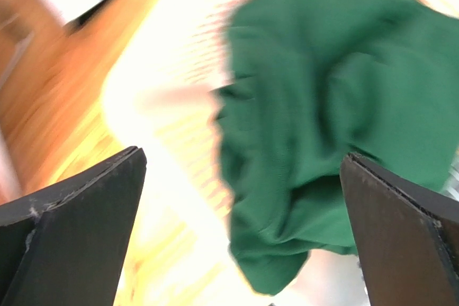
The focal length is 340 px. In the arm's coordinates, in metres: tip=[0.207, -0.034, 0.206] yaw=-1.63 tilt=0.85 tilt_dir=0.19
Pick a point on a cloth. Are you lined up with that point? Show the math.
Cloth: pixel (375, 78)
Going straight down, the gripper lands at: (277, 134)
Gap right in the image ≈ 0.062 m
Gap up in the image ≈ 0.036 m
Image right, in the arm's axes = (cos(yaw), sin(yaw)) = (cos(-1.63), sin(-1.63)) = (-0.059, -0.998)
Image up, in the arm's axes = (-sin(yaw), cos(yaw)) = (0.998, -0.059)
Move = gap right * image right + gap up * image up = 0.062 * (-0.059, -0.998) + 0.036 * (0.998, -0.059) = (0.032, -0.064) m
Target = tip + move = (0.207, -0.034) + (0.032, -0.064) = (0.239, -0.098) m
Distance to move = sqrt(0.032^2 + (-0.064)^2) = 0.072 m
Lined up (within 0.02 m)? 0.072 >= 0.02, so no
